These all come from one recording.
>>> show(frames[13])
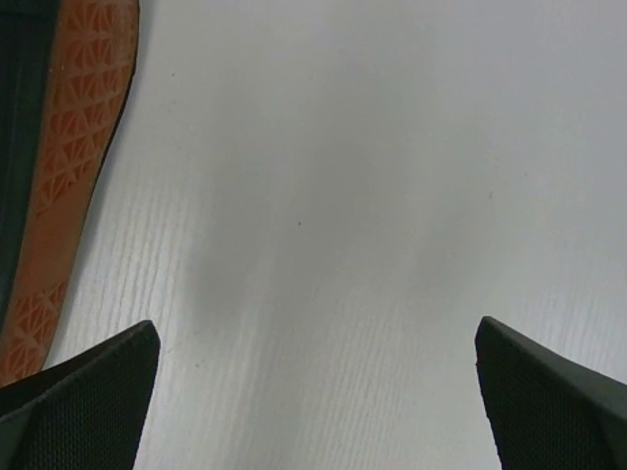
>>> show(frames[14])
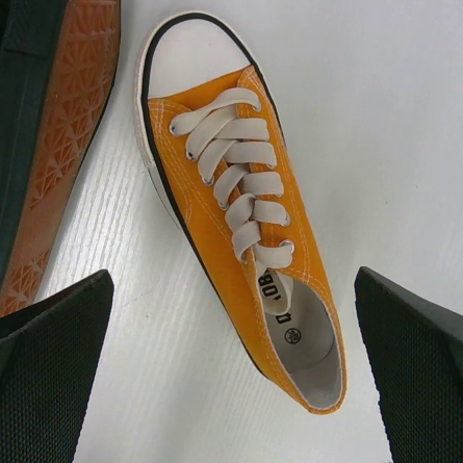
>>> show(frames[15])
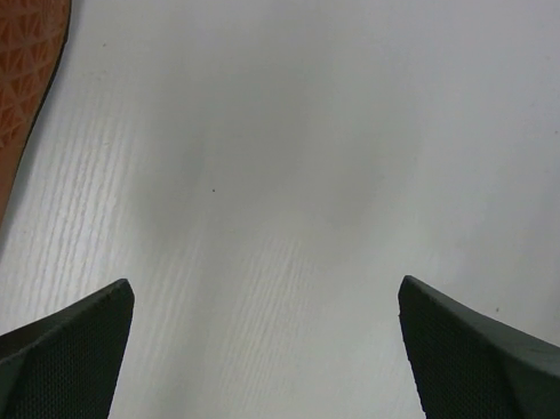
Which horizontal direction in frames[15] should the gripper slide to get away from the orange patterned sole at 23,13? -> Right
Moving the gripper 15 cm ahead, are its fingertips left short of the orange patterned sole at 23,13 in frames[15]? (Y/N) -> N
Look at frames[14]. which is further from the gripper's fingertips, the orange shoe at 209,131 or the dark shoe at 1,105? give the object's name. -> The dark shoe
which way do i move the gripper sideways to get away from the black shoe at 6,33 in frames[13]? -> Right
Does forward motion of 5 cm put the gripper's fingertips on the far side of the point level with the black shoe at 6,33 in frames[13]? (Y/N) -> N
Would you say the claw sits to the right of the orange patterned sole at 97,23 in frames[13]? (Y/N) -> Y
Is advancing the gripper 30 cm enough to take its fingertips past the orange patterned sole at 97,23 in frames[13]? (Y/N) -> Y
